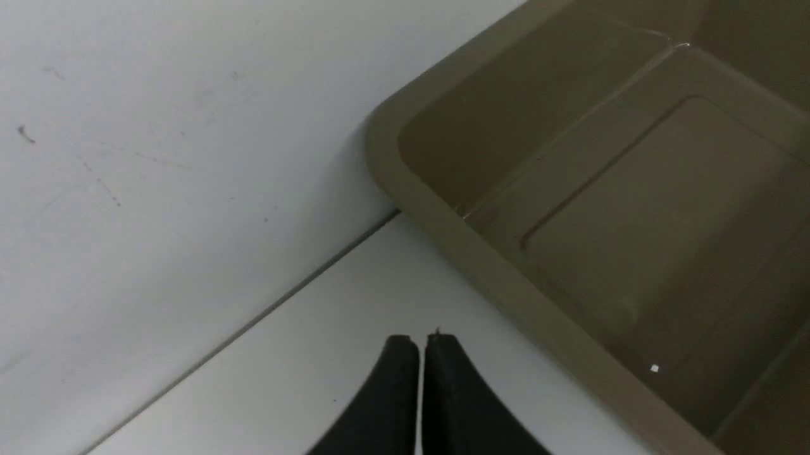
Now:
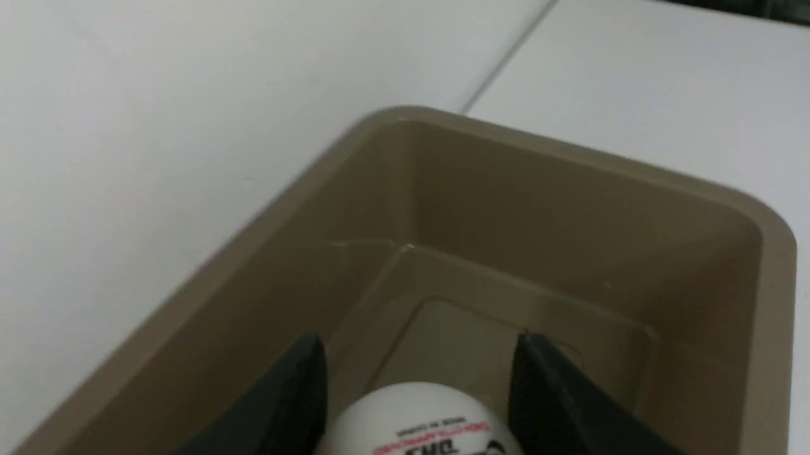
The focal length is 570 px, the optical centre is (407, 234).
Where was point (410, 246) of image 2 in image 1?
[683, 46]
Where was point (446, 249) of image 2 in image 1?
[718, 58]
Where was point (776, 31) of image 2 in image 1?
out of view
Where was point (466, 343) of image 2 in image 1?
[722, 140]
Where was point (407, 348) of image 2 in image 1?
[667, 129]
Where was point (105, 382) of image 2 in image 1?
[499, 40]
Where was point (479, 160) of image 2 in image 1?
out of view
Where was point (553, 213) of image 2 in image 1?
out of view
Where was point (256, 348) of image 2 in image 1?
[569, 73]
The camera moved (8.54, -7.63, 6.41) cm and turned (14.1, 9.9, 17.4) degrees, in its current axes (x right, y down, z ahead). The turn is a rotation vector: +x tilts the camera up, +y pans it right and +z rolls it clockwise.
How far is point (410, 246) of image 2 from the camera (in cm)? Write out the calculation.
Same point in image 1: (683, 46)
Lens distortion: small
Without the rotation = (683, 46) rotated by (-14.1, -9.9, -17.4) degrees = (519, 146)
Parallax in x = 519 - 410 = 109 px
Pixels from centre = 519 - 407 = 112 px
Depth = (focal length * move right - pixels from centre * move ahead) / parallax = (570 * 8.54 - 112 * 6.41) / 109 = (4867.8 - 717.92) / 109 = 4149.88 / 109 = 38.1 cm
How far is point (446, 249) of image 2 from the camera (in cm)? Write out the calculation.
Same point in image 1: (718, 58)
Lens distortion: small
Without the rotation = (718, 58) rotated by (-14.1, -9.9, -17.4) degrees = (550, 148)
Parallax in x = 550 - 446 = 104 px
Pixels from centre = 550 - 407 = 143 px
Depth = (focal length * move right - pixels from centre * move ahead) / parallax = (570 * 8.54 - 143 * 6.41) / 104 = (4867.8 - 916.63) / 104 = 3951.17 / 104 = 38.0 cm
